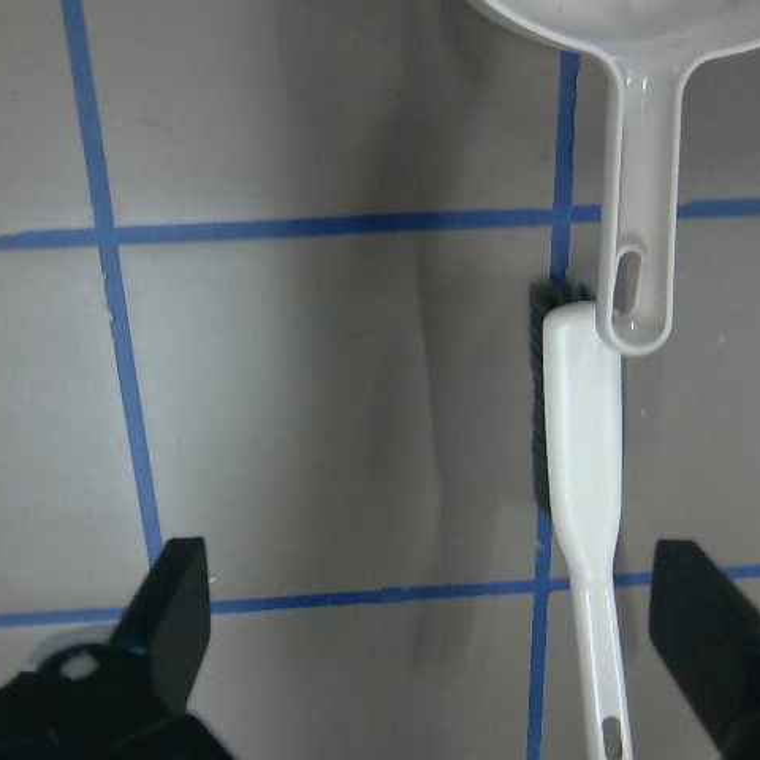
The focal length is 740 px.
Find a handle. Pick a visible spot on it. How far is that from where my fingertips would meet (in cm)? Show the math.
Where the fingertips would meet: pixel (429, 557), depth ~ 15.9 cm
Handle: pixel (645, 94), depth ~ 31.6 cm
Ahead = object depth - fingertip depth = 31.6 - 15.9 = 15.7 cm
Right of the fingertips ~ 10.3 cm
Down from the fingertips ~ -16.0 cm
Distance = sqrt(ahead**2 + right**2 + down**2) = sqrt(15.7**2 + 10.3**2 + (-16.0)**2) = 24.7 cm
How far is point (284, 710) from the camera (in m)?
0.493
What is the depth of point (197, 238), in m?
0.391
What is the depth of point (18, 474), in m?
0.428
